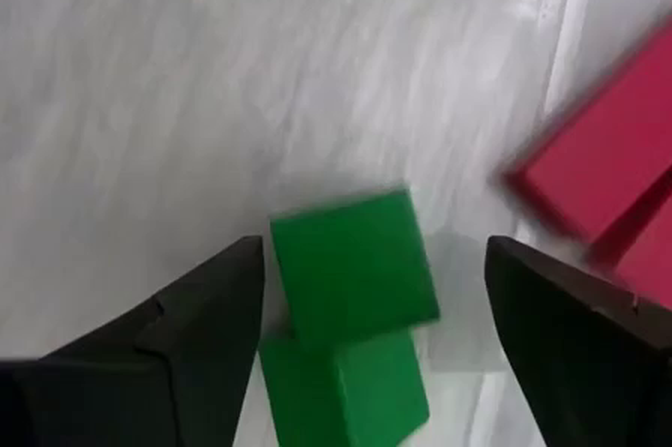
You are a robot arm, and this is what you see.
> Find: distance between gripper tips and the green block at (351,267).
0.9 centimetres
